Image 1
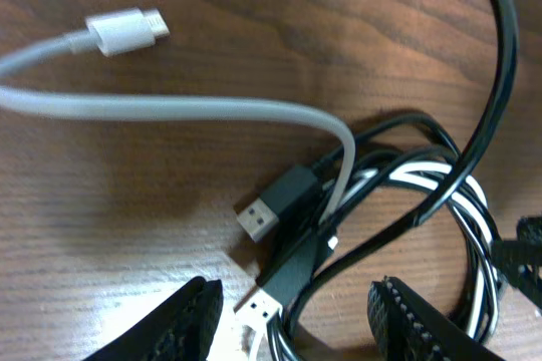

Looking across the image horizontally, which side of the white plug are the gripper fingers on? right
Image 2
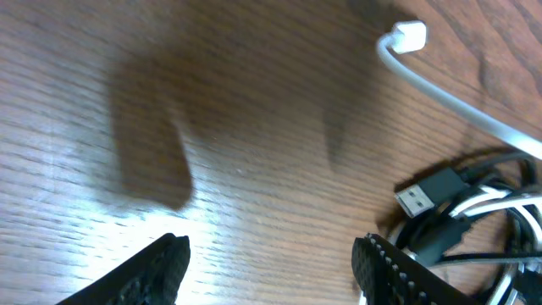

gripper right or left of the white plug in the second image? left
